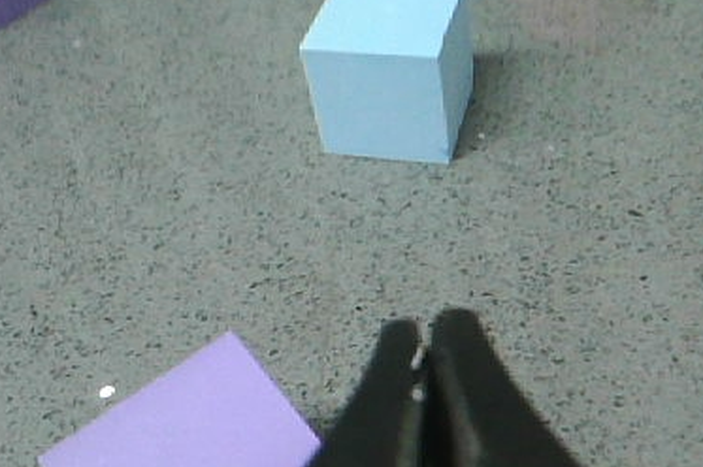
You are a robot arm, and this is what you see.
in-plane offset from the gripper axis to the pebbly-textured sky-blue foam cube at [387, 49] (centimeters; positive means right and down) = (-2, 3)
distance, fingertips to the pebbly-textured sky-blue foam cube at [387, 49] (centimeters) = 27
